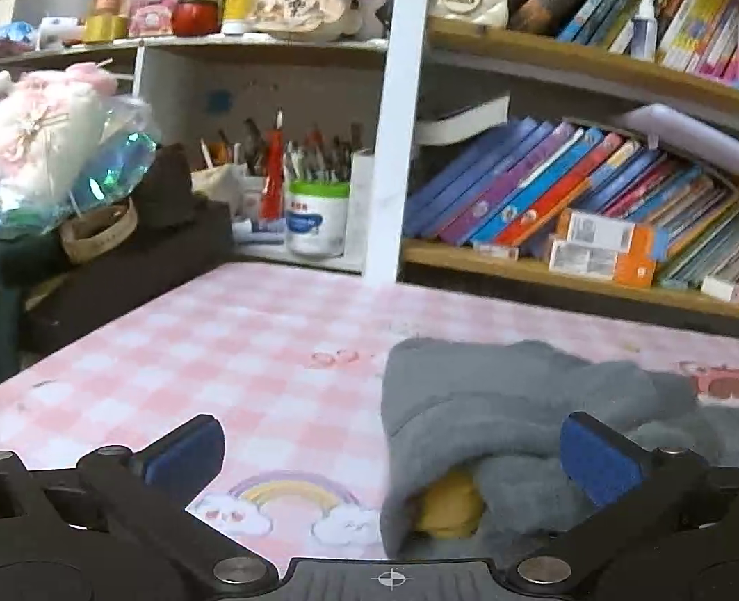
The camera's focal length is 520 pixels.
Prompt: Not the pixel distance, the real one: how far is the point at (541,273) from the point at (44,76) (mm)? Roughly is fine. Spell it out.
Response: six hundred forty-four millimetres

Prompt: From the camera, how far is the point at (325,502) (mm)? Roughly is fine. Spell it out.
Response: two hundred forty-three millimetres

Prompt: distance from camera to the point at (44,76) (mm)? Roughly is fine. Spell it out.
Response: four hundred sixty-two millimetres

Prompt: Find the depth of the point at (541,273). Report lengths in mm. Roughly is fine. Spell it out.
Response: six hundred twenty-five millimetres

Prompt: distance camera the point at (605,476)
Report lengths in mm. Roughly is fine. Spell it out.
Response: one hundred seven millimetres

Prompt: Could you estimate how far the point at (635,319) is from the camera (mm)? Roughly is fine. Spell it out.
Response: six hundred forty-two millimetres

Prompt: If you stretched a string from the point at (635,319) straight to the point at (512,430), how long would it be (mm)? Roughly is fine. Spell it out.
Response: five hundred fifty-six millimetres

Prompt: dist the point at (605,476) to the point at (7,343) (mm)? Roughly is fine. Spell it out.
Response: four hundred fifty-nine millimetres

